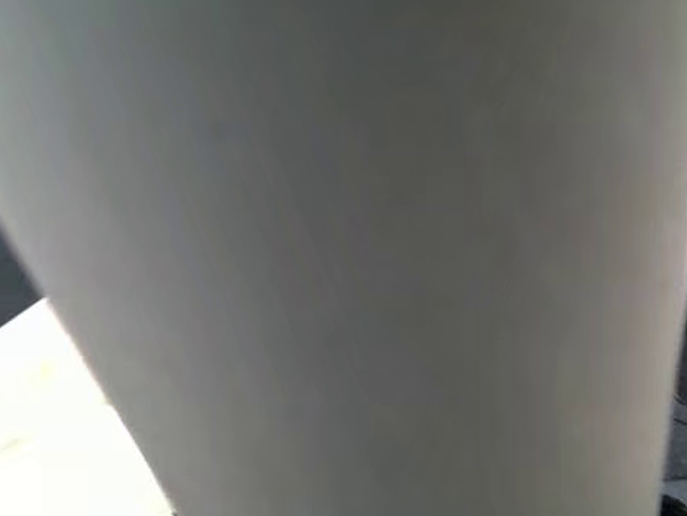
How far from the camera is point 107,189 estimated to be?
4.5cm

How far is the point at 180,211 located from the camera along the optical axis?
45 mm

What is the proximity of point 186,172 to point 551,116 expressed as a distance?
0.027 m

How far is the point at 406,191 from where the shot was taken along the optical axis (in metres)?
0.044

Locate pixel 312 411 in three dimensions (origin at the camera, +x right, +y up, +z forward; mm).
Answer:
(-3, -13, 50)

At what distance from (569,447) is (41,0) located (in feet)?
0.182

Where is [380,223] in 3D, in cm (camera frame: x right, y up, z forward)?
(0.3, 0.3, 4.4)

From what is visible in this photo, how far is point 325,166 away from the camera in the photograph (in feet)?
0.142

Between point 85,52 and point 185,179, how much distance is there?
1.1 centimetres

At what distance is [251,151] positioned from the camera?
0.140 ft

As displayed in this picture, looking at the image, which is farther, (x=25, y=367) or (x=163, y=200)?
(x=25, y=367)

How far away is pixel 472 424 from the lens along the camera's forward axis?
0.051 metres

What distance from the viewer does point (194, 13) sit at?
40 millimetres

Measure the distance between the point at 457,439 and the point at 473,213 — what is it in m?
0.021

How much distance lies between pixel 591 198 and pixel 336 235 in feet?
0.067

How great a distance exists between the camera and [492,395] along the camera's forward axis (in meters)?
0.051

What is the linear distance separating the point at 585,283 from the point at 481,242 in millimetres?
11

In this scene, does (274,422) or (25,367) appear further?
(25,367)

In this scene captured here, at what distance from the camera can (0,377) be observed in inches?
11.85

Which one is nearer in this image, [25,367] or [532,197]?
[532,197]

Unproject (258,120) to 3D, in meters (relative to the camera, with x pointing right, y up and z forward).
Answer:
(-0.006, 0.009, 0.042)
